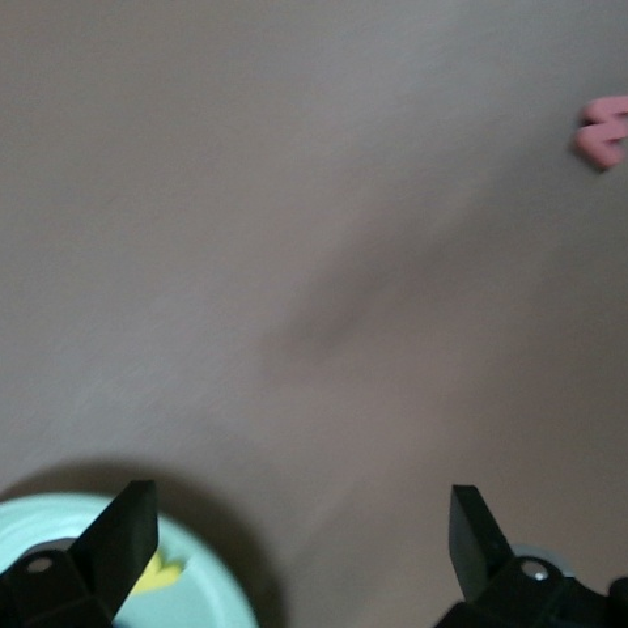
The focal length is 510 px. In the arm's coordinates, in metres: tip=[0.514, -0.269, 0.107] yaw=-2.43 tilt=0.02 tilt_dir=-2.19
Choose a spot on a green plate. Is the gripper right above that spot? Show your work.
Green plate: at (217, 593)
Spot straight below the gripper: (313, 415)
Gap right in the image: about -0.053 m
Gap up in the image: about -0.094 m
Image right, in the arm's axes = (cos(yaw), sin(yaw)) = (cos(-2.43), sin(-2.43)) = (-0.757, -0.653)
Image up, in the arm's axes = (-sin(yaw), cos(yaw)) = (0.653, -0.757)
Move = gap right * image right + gap up * image up = -0.053 * (-0.757, -0.653) + (-0.094) * (0.653, -0.757) = (-0.021, 0.106) m
New position = tip + move = (0.514, -0.269) + (-0.021, 0.106) = (0.493, -0.163) m
Length of the move = sqrt((-0.021)^2 + 0.106^2) = 0.108 m
Lined up (within 0.02 m)? 0.108 >= 0.02, so no
